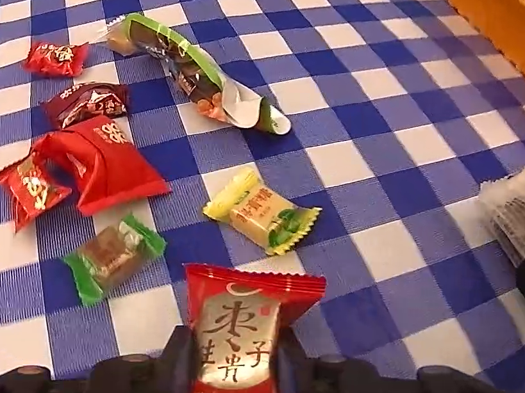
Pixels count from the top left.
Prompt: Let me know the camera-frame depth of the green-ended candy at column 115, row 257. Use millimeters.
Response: 191 mm

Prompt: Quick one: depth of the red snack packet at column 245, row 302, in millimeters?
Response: 146 mm

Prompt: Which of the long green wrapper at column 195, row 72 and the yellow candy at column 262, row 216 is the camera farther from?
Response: the long green wrapper

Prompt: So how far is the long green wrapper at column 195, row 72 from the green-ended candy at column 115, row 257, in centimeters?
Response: 11.1 cm

